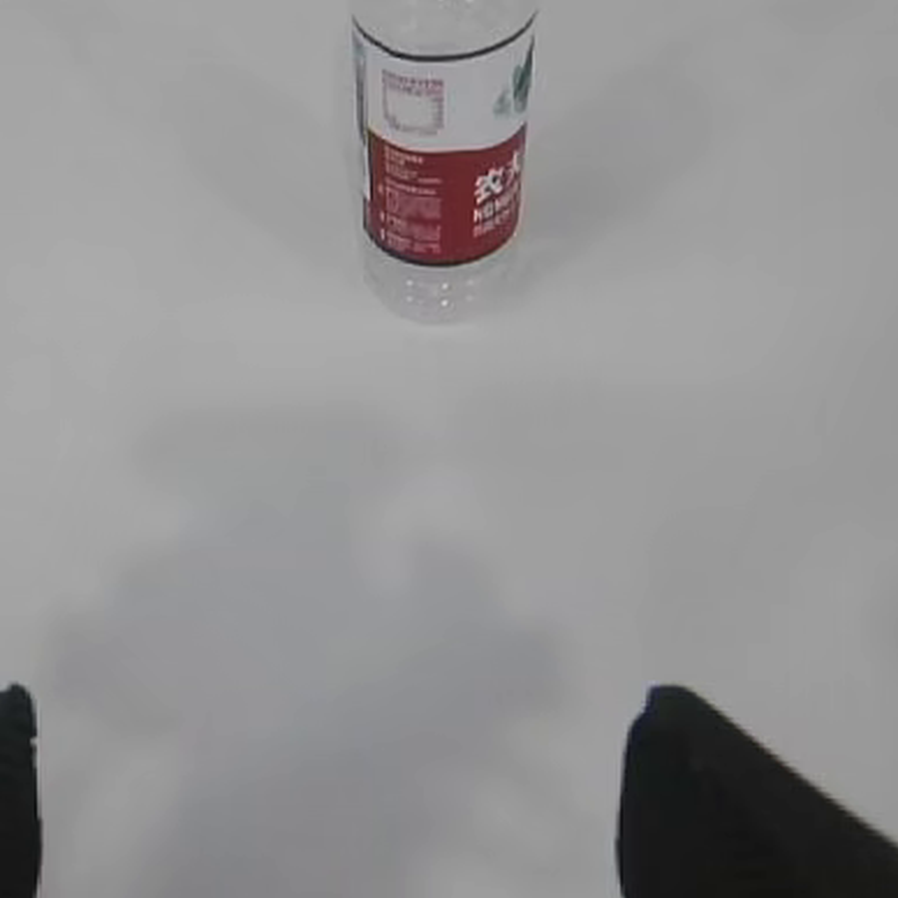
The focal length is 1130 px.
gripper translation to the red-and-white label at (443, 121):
0.047 m to the right, 0.028 m up, 0.304 m forward
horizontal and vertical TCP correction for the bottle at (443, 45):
0.045 m to the right, 0.052 m up
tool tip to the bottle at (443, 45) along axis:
0.290 m
